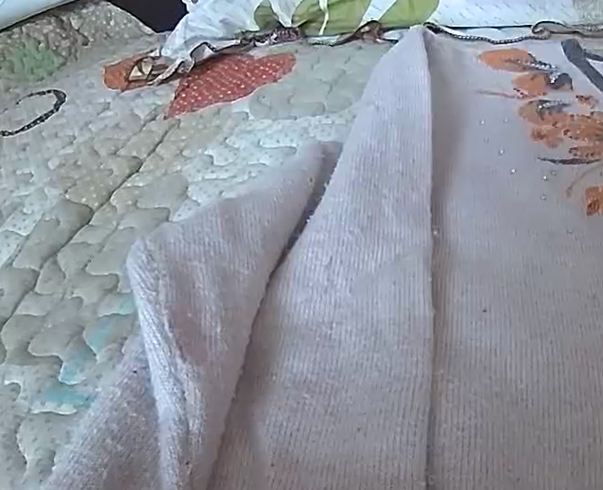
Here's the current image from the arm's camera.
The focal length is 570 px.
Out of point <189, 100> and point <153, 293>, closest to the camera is point <153, 293>.
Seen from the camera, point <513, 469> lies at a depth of 10.3 cm.
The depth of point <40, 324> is 19.9 cm.
